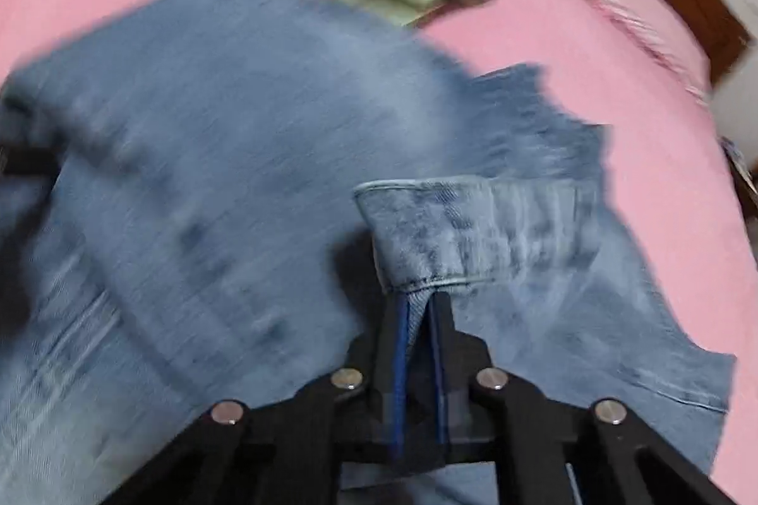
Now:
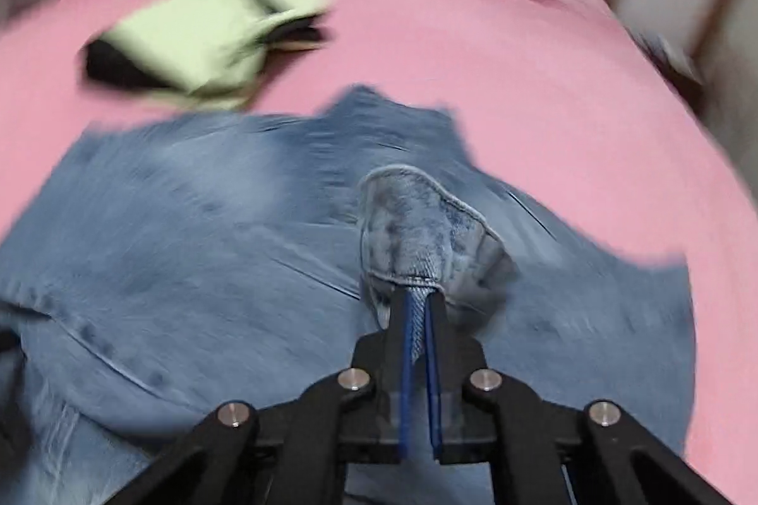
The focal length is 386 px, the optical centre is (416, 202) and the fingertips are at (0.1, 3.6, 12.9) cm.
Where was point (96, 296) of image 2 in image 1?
[203, 159]
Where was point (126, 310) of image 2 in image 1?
[241, 195]
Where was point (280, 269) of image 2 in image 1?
[430, 214]
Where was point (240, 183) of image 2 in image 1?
[403, 102]
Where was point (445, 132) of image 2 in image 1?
[589, 152]
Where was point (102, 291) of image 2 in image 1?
[214, 156]
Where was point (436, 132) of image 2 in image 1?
[580, 147]
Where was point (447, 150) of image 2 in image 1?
[588, 170]
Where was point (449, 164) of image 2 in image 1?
[586, 184]
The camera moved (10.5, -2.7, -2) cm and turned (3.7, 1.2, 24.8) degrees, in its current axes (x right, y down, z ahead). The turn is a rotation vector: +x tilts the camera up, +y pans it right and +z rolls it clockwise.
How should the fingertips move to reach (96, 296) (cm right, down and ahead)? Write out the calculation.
In image 1: (203, 159)
Lens distortion: too large to triangulate
Depth ≈ 17.7 cm
Right of the camera ≈ -20.3 cm
Down from the camera ≈ 6.0 cm
Offset = (right, down, depth) − fingertips = (-20.3, 6.0, 17.7) − (0.1, 3.6, 12.9) = (-20.4, 2.4, 4.8) cm
Is that point where the fingertips would close? no
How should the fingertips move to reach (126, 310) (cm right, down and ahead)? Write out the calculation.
In image 1: (241, 195)
Lens distortion: too large to triangulate
Depth ≈ 18.0 cm
Right of the camera ≈ -17.8 cm
Down from the camera ≈ 6.7 cm
Offset = (right, down, depth) − fingertips = (-17.8, 6.7, 18.0) − (0.1, 3.6, 12.9) = (-17.9, 3.1, 5.1) cm
Is that point where the fingertips would close? no
